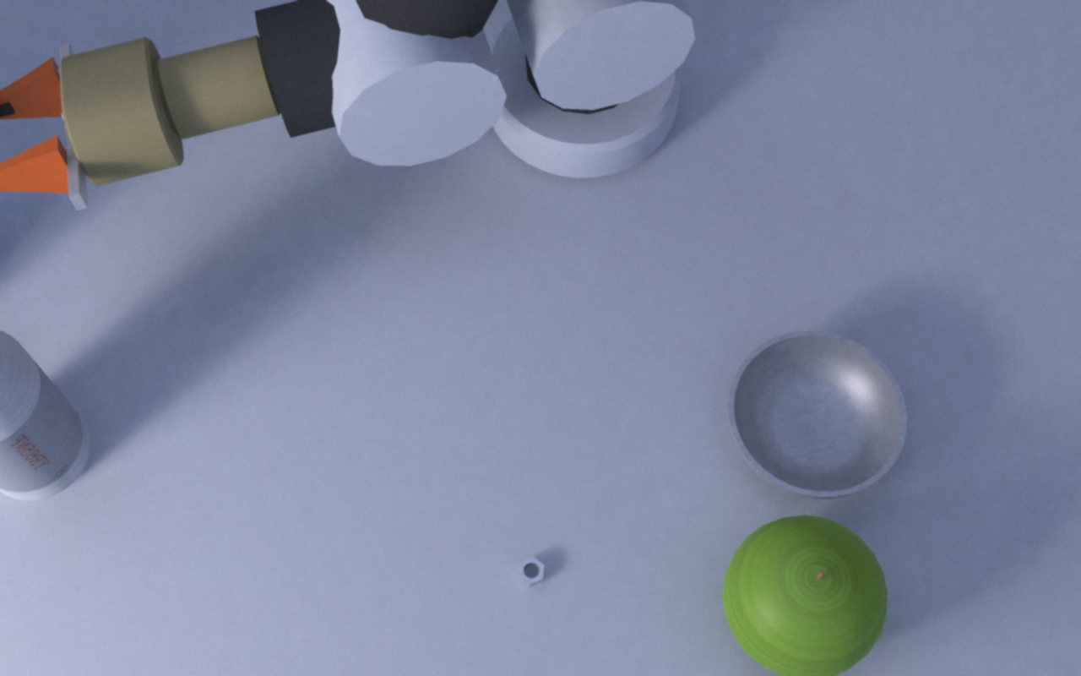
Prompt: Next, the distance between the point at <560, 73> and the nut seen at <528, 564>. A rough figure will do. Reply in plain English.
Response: 26 centimeters

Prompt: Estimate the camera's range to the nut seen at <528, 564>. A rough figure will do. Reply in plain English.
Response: About 72 centimeters from the camera.

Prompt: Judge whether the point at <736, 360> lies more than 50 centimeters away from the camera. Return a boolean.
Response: True

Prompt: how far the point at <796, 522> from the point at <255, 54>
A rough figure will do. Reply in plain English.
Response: Somewhere around 37 centimeters.

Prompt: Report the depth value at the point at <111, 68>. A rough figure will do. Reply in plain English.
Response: Around 70 centimeters.

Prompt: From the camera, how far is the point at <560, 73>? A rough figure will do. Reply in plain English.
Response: Maybe 73 centimeters.

